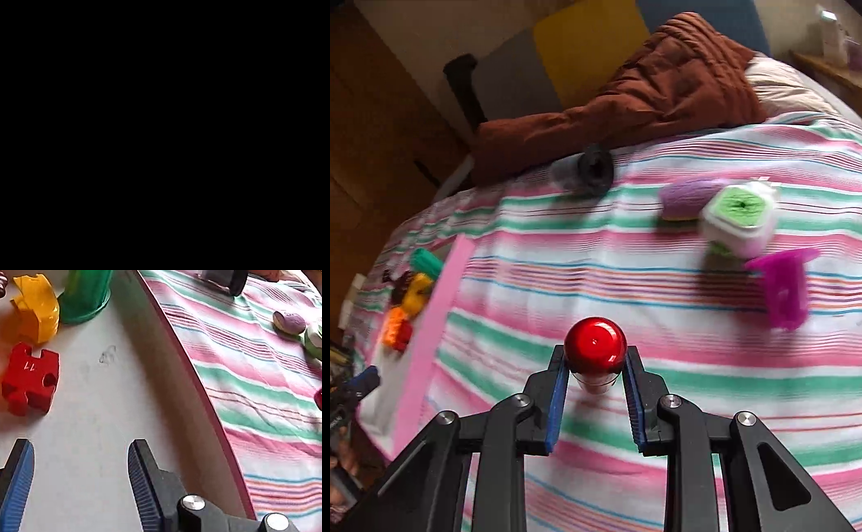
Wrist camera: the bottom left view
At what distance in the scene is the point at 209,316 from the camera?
329mm

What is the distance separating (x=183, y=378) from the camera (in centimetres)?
20.4

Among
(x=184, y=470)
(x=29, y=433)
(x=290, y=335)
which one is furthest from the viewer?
(x=290, y=335)

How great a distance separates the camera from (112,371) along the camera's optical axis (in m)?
0.21

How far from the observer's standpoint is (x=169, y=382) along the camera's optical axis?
215 millimetres

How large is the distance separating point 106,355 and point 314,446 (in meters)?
0.22

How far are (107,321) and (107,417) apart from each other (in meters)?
0.10

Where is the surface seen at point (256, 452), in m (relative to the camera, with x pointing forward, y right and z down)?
(0.225, 0.078, 0.041)

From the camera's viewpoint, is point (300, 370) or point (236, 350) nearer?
point (236, 350)

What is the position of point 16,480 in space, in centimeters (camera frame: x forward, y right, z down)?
(8.5, -4.5, 2.7)

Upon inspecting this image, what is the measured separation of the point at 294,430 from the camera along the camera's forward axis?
0.27 meters

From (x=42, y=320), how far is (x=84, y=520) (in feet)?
0.42

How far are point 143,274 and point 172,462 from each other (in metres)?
0.23

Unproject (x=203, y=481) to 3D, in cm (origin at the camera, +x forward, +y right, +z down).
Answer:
(18.1, 2.9, 5.1)

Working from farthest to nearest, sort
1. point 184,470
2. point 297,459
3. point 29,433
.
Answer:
point 297,459, point 184,470, point 29,433

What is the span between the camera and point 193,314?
12.16 inches

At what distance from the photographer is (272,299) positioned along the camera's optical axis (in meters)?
0.47

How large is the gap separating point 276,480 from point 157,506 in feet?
0.55

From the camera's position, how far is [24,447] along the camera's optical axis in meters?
0.10

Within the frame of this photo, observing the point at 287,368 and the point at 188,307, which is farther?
the point at 287,368

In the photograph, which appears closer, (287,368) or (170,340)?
(170,340)

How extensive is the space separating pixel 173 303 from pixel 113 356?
116 millimetres

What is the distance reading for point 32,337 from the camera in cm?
18.5
